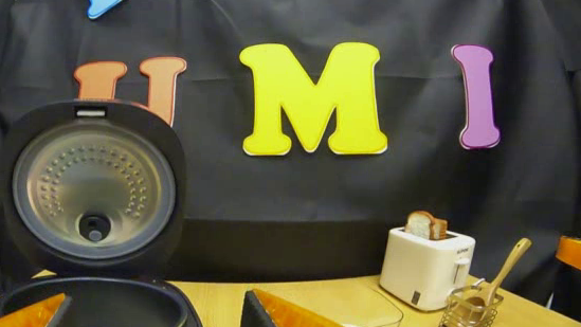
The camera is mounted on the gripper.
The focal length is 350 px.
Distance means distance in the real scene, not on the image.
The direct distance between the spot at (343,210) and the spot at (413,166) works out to 0.196 m.
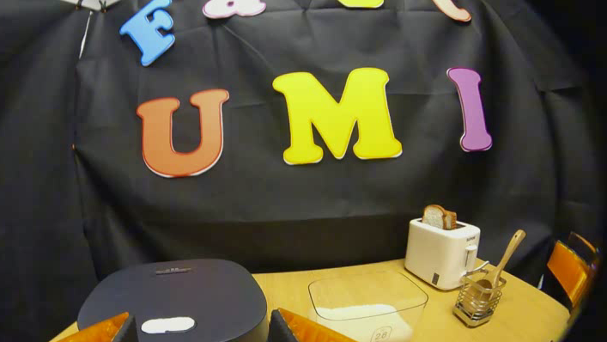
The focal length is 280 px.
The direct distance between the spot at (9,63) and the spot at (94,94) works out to 0.307 m.
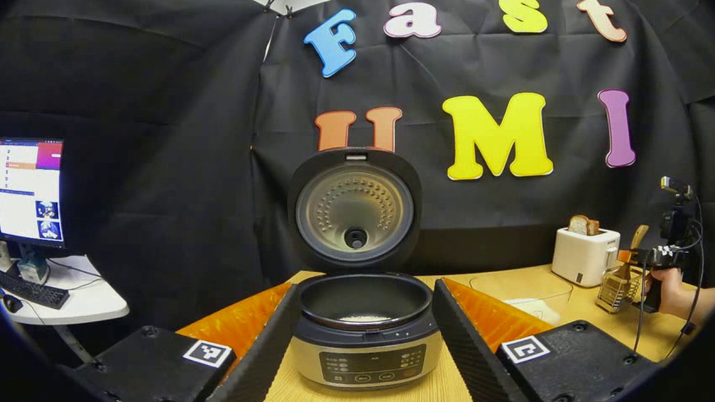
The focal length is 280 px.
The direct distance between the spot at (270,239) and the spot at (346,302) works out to 0.618 m.
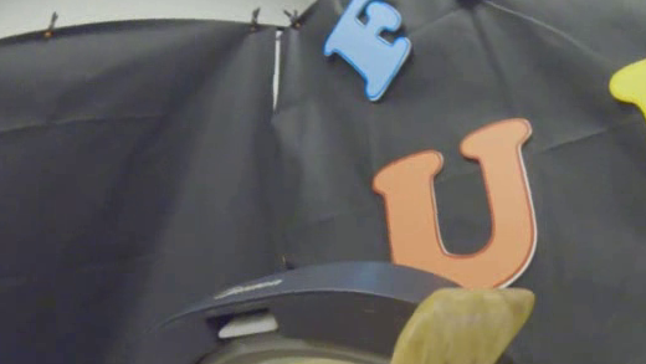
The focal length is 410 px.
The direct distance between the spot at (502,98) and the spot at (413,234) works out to 0.322 m.
